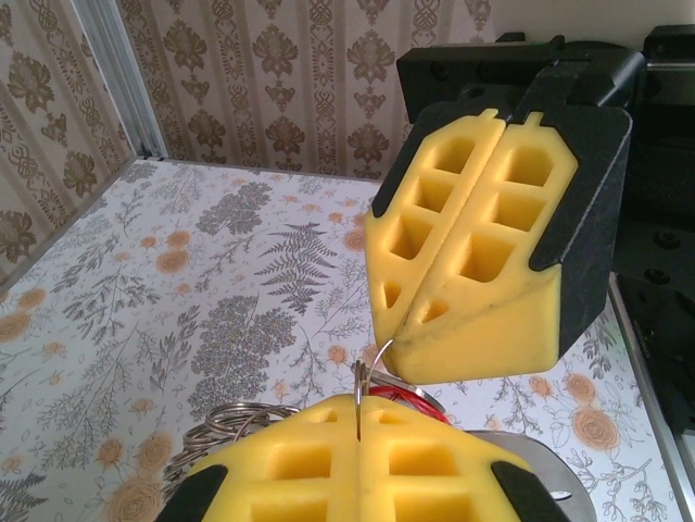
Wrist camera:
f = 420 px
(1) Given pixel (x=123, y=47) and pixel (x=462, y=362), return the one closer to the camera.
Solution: Pixel (x=462, y=362).
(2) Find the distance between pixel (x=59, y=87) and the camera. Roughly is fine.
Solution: 58 centimetres.
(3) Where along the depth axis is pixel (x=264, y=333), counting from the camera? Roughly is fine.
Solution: 46 centimetres.
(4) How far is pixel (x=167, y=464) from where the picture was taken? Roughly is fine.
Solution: 36 centimetres.
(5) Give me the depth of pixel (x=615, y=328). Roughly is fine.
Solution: 46 centimetres.
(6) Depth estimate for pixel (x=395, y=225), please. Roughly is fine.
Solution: 11 centimetres.
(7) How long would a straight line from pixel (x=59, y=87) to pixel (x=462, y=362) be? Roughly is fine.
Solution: 70 centimetres.
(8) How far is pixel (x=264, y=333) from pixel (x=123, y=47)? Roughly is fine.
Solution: 51 centimetres.
